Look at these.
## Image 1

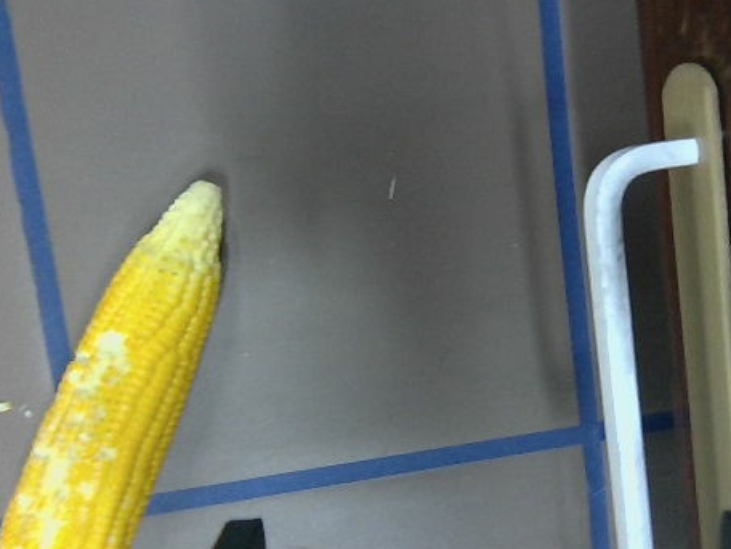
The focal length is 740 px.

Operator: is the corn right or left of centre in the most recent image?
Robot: Left.
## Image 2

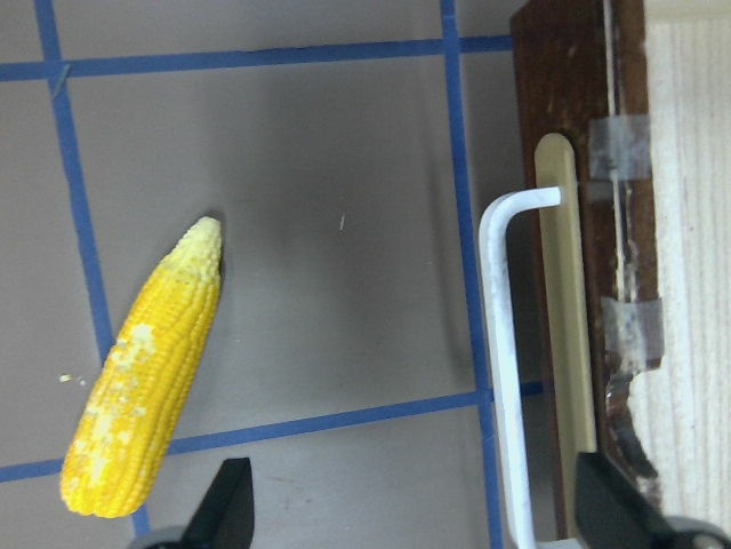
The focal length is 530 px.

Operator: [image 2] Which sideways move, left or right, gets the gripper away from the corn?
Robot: Right.
